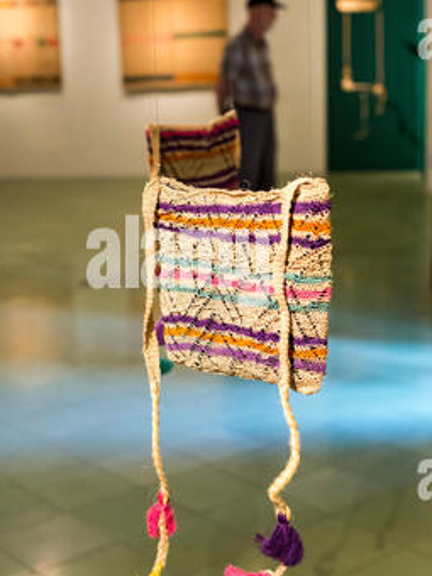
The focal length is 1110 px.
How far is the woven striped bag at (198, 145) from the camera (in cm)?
266.4
